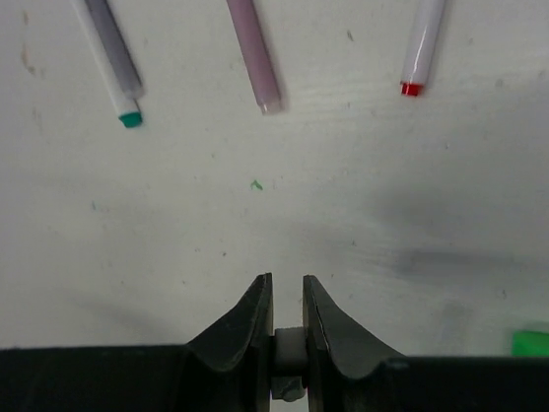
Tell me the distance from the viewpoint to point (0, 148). From the lens, point (0, 148) is about 37.1 cm away.
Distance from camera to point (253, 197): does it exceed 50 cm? no
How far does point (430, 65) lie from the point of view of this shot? From where the picture was taken, point (430, 65) is about 15.6 cm away.
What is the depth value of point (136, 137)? Seen from the camera, point (136, 137) lies at a depth of 26.4 cm.
